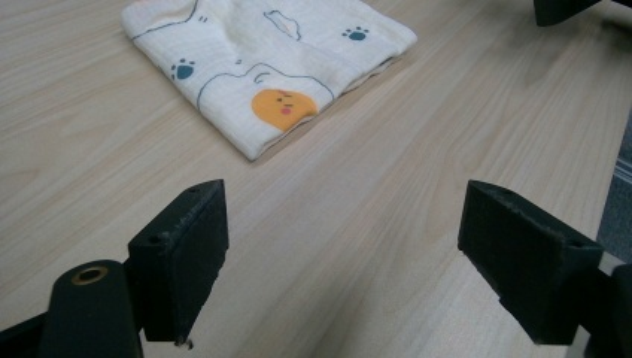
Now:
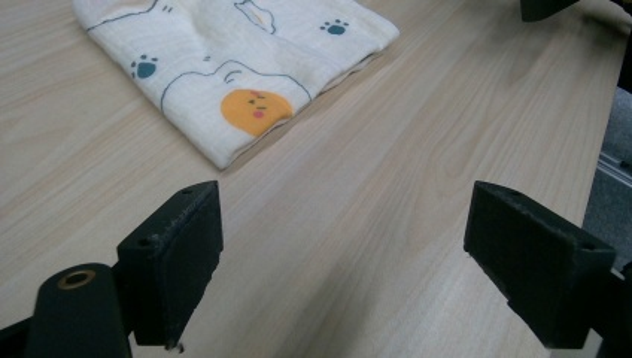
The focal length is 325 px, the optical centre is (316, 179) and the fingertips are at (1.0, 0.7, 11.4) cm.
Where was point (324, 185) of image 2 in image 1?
[346, 176]
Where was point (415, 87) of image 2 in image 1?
[432, 88]
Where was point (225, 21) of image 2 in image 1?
[255, 29]
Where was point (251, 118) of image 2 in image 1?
[279, 114]
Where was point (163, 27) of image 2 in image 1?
[199, 35]
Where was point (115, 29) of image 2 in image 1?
[157, 37]
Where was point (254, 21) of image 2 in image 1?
[281, 29]
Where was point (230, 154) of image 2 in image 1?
[260, 146]
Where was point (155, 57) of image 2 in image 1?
[193, 61]
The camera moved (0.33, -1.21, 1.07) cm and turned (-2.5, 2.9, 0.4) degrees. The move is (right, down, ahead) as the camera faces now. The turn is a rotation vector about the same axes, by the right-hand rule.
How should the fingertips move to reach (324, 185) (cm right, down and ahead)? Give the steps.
Same point in image 1: (346, 176)
Lens distortion: small
Corrected for the turn = (346, 176) rotated by (2.5, -2.9, -0.4) degrees = (329, 162)
Parallax in y = 162 − 185 = -23 px
Pixels from centre = 162 − 179 = -17 px
Depth = (focal length × move down − pixels from centre × move ahead) ÷ parallax = (325 × (-1.21) − (-17) × 1.07) ÷ (-23) = (-393.25 − (-18.19)) ÷ (-23) = -375.06 ÷ (-23) = 16.3 cm
Right of the camera = (x − centre x) × depth ÷ focal length = (324 − 316) × 16.3 ÷ 325 = 0.4 cm
Down from the camera = (y − centre y) × depth ÷ focal length = (185 − 179) × 16.3 ÷ 325 = 0.3 cm
Offset = (right, down, depth) − fingertips = (0.4, 0.3, 16.3) − (1.0, 0.7, 11.4) = (-0.6, -0.4, 4.9) cm
Between the fingers? no
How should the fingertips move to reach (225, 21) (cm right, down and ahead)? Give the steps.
Same point in image 1: (255, 29)
Lens distortion: small
Corrected for the turn = (255, 29) rotated by (2.5, -2.9, -0.4) degrees = (235, 10)
Parallax in y = 10 − 21 = -11 px
Pixels from centre = 10 − 179 = -169 px
Depth = (focal length × move down − pixels from centre × move ahead) ÷ parallax = (325 × (-1.21) − (-169) × 1.07) ÷ (-11) = (-393.25 − (-180.83)) ÷ (-11) = -212.42 ÷ (-11) = 19.3 cm
Right of the camera = (x − centre x) × depth ÷ focal length = (225 − 316) × 19.3 ÷ 325 = -5.4 cm
Down from the camera = (y − centre y) × depth ÷ focal length = (21 − 179) × 19.3 ÷ 325 = -9.4 cm
Offset = (right, down, depth) − fingertips = (-5.4, -9.4, 19.3) − (1.0, 0.7, 11.4) = (-6.4, -10.1, 7.9) cm
Between the fingers? no
